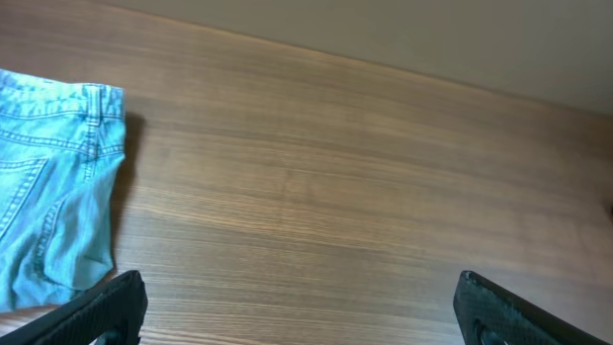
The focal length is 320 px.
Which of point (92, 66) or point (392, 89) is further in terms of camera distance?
point (392, 89)

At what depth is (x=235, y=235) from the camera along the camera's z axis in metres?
0.39

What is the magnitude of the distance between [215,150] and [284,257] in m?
0.18

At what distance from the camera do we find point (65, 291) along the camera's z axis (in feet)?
0.98

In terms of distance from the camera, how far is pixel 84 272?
0.31 metres

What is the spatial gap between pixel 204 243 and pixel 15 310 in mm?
183

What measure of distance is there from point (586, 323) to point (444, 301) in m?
0.21

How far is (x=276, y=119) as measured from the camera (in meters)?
0.50

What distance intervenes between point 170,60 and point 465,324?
557mm

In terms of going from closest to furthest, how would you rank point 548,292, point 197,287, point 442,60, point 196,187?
point 197,287 < point 196,187 < point 548,292 < point 442,60

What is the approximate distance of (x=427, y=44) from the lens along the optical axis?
0.59m

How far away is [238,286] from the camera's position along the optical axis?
36.2cm

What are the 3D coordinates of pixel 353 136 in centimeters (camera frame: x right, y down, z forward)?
(7.5, -5.7, 51.8)

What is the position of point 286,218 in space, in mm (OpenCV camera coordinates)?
(-26, 60, 418)

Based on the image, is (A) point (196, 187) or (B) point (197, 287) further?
(A) point (196, 187)

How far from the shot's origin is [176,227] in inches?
15.00

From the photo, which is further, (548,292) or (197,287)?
(548,292)

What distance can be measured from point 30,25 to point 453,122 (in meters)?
0.73

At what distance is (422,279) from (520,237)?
7.54 inches

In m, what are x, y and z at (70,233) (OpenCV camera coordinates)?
(-0.230, 0.060, 0.307)

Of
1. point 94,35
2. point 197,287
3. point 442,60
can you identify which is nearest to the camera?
point 197,287

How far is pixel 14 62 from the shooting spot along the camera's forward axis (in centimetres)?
45.5

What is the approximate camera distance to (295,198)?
0.44 metres
